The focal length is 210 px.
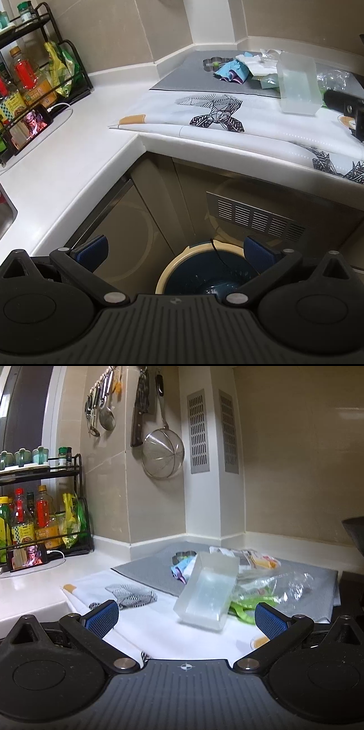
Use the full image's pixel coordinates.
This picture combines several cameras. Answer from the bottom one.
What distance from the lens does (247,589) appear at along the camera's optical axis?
0.339 m

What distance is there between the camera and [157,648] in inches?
8.71

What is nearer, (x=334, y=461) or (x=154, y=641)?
(x=154, y=641)

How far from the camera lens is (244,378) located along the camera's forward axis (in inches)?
22.63

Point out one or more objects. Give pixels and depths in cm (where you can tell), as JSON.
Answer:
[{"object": "bottle rack", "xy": [40, 517], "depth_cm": 66.0}, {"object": "clear plastic box", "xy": [207, 591]}, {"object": "green-striped wrapper", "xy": [241, 608], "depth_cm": 30.7}, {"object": "white patterned cloth", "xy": [133, 598], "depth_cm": 35.9}, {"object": "blue wrapper", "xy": [180, 570]}, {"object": "grey mat", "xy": [158, 573], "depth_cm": 49.8}]

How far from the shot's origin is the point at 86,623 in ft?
0.280

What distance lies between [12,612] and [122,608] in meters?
0.245

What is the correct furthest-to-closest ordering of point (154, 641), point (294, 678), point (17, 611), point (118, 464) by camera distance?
point (118, 464) > point (17, 611) > point (154, 641) > point (294, 678)

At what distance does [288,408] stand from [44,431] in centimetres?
108.1

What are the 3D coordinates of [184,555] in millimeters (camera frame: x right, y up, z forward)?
(8, -21, 591)

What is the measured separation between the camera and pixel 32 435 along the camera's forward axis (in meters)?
0.747

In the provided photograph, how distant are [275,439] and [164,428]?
35.5 cm

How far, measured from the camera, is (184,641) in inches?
9.42

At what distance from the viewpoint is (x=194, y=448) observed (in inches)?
25.60

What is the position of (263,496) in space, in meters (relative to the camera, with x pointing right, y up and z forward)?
(0.269, 0.176, 0.653)

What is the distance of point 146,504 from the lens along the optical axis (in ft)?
2.043

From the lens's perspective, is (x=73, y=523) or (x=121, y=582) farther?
(x=73, y=523)

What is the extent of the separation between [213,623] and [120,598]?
0.569 feet
